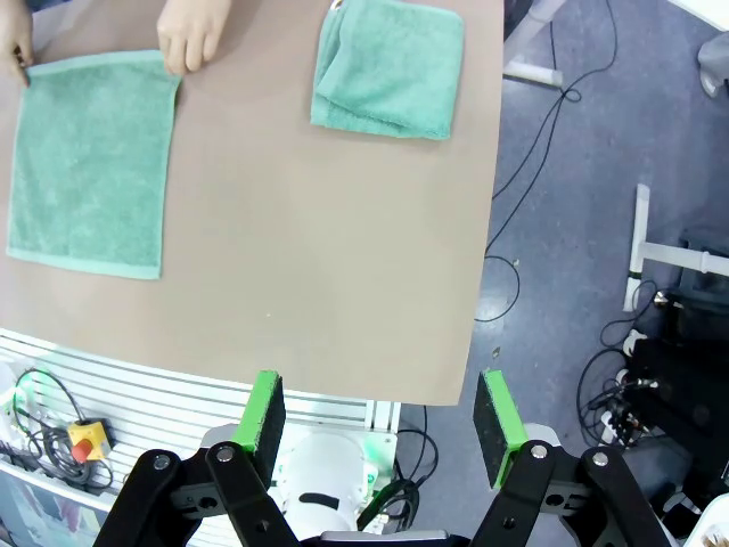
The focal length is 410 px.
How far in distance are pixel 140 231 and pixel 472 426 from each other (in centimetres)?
139.2

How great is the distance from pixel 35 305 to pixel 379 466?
0.67 metres

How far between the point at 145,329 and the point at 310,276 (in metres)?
0.26

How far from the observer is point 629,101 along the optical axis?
51.25 inches

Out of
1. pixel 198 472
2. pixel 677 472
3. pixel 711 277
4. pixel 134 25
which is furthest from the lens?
pixel 677 472

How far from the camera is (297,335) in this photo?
54.2 centimetres

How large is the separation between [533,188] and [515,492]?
1.47 meters

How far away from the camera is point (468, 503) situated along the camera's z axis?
1.58m

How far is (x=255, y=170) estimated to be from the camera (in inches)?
20.00

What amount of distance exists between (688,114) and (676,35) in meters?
0.39

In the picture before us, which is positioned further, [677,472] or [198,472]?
[677,472]

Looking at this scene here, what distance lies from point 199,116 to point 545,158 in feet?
4.09

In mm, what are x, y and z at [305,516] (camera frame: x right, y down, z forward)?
(-82, 319, 499)

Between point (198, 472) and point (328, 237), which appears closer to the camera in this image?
point (198, 472)

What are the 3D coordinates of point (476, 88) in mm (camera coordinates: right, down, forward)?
(144, -254, 487)

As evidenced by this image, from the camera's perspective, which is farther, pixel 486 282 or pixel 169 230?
pixel 486 282

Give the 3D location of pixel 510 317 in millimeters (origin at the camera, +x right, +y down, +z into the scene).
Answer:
(531, 126, 1455)

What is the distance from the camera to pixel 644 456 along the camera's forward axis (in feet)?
5.11

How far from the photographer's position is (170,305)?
0.54 m

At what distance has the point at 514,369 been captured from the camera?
1483mm

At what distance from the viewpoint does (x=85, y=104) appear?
490 millimetres

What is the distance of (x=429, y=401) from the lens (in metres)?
0.56

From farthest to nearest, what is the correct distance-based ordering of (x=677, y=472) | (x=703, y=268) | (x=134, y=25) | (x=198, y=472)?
(x=677, y=472) > (x=703, y=268) > (x=134, y=25) > (x=198, y=472)
